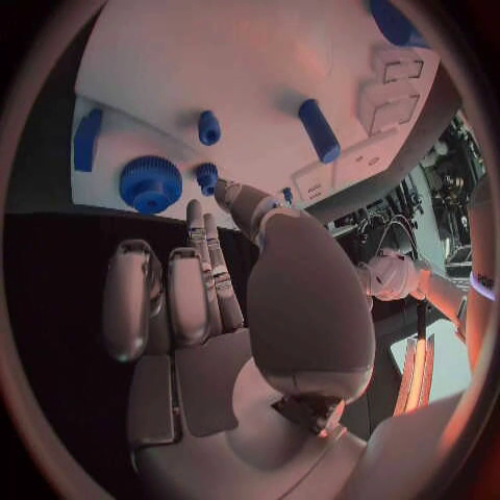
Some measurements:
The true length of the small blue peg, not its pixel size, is 0.02 m.
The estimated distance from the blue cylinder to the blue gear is 0.13 m.
